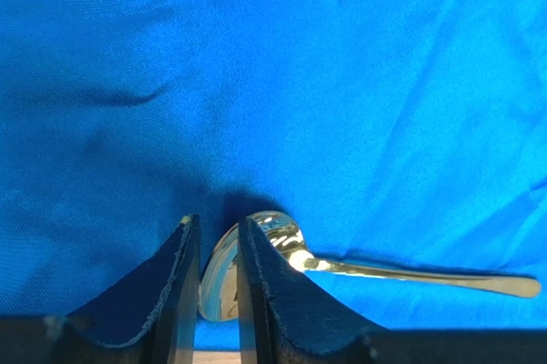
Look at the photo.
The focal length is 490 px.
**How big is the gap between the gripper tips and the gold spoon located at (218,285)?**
About 0.031 m from the gold spoon located at (218,285).

